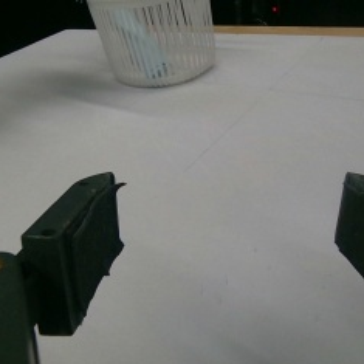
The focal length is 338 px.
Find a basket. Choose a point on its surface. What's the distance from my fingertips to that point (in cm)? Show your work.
Where the fingertips would meet: at (227, 205), depth ≈ 11.2 cm
Basket: at (154, 39), depth ≈ 32.5 cm
Ahead = object depth - fingertip depth = 32.5 - 11.2 = 21.3 cm
Right of the fingertips ≈ -5.4 cm
Down from the fingertips ≈ -14.8 cm
Distance = √(ahead² + right² + down²) = √(21.3² + (-5.4)² + (-14.8)²) = 26.5 cm
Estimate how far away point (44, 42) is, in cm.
59.8
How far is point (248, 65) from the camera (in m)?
0.365
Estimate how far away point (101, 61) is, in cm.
46.4
